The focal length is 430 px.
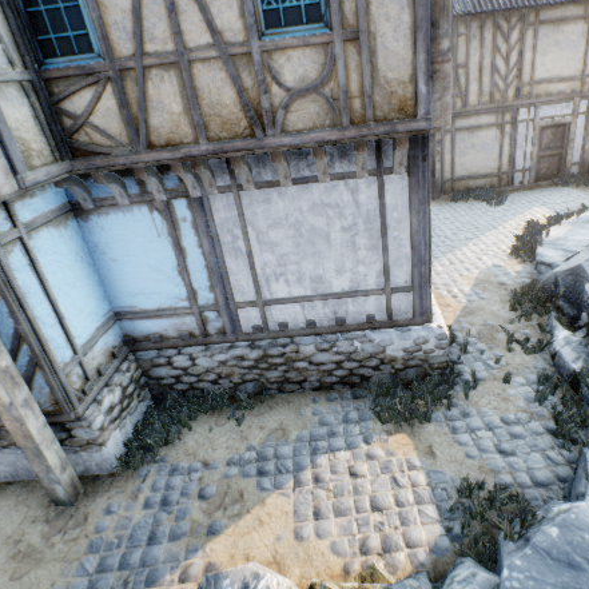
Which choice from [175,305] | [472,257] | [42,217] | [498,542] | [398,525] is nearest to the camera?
[498,542]

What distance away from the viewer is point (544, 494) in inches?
189

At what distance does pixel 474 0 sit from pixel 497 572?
1497 cm

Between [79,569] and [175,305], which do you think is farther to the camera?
[175,305]

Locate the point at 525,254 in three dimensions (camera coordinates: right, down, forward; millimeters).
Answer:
(5912, -1020, 10310)

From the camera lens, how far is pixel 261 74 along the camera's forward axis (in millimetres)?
4685

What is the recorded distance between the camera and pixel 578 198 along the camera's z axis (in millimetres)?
13484

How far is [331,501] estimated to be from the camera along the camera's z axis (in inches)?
209

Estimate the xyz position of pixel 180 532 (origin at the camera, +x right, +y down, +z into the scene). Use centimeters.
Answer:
(-133, 287, 536)

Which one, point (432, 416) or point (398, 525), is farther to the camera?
point (432, 416)

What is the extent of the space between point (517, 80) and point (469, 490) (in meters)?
14.2

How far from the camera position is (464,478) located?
194 inches

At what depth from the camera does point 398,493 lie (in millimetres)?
5211

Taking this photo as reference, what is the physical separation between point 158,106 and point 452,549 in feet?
19.3

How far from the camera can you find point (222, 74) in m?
4.77

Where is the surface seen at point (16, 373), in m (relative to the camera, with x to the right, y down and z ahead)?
(-3.17, 0.91, 5.33)

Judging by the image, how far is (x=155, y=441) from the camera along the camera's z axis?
6.66 meters

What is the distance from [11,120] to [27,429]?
3.46 meters

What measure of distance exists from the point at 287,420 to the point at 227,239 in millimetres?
2904

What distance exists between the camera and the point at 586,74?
13.6m

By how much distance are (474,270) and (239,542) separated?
793 cm

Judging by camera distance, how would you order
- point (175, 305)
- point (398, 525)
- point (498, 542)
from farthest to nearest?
1. point (175, 305)
2. point (398, 525)
3. point (498, 542)

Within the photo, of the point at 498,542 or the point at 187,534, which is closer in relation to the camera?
the point at 498,542
